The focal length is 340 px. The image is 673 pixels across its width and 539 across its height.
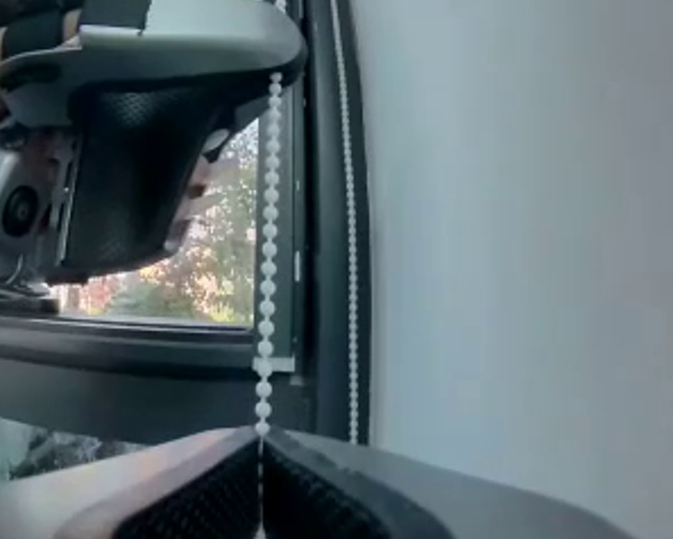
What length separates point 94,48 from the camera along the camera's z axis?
0.258 ft

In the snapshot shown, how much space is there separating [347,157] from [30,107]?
190mm

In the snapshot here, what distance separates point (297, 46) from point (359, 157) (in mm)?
131

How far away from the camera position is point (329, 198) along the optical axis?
0.764ft

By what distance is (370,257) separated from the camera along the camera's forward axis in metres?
0.229

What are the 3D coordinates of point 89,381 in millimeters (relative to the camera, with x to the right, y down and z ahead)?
(-204, 97, 232)

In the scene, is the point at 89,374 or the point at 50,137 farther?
the point at 89,374

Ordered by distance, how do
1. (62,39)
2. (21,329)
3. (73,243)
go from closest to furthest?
(62,39), (73,243), (21,329)

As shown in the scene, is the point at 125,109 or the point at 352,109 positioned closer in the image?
the point at 125,109

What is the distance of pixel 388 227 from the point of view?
203 millimetres

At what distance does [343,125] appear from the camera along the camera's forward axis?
9.42 inches

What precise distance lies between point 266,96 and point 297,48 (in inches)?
0.83

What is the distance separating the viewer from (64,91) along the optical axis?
87 mm

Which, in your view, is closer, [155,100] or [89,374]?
[155,100]

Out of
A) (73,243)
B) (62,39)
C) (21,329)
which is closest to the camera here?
(62,39)

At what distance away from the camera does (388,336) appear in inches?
7.87

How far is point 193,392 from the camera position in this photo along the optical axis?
0.247 metres

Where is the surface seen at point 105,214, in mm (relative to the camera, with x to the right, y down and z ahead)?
(-90, -22, 114)

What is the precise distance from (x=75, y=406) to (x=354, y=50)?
38.1 centimetres

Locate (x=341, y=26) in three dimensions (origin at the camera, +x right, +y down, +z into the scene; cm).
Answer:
(1.1, -20.0, 25.1)

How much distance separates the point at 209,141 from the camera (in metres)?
0.123

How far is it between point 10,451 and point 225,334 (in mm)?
1708

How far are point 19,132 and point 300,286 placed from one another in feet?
0.672
